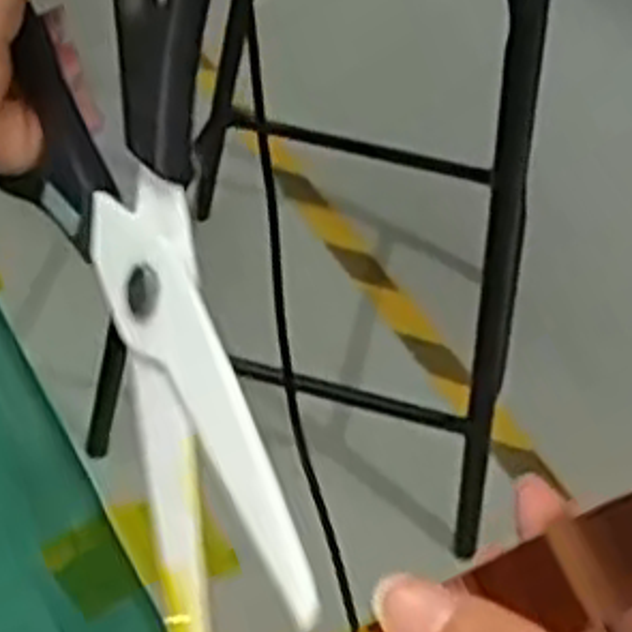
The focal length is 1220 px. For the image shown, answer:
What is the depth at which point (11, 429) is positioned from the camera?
0.279 metres

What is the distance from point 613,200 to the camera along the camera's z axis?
109.3 centimetres

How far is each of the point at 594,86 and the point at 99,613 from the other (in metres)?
0.865

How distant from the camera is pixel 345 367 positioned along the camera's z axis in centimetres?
133.1

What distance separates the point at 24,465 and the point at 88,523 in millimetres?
21

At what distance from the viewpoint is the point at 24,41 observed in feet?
0.911

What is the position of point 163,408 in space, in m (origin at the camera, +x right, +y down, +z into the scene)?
(-0.030, 0.018, 0.245)

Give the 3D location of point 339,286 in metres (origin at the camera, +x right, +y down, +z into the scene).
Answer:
(0.025, -0.034, 1.369)

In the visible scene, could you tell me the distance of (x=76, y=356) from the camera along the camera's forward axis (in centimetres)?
121.5

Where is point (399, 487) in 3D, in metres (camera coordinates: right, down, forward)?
(0.074, 0.156, 1.175)

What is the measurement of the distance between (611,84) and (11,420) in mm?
851

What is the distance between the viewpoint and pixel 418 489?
3.830ft

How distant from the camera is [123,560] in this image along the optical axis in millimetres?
262

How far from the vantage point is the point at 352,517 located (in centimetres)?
127.1

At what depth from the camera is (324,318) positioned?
52.96 inches

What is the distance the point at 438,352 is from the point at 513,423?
156 mm

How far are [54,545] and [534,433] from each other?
0.943 m
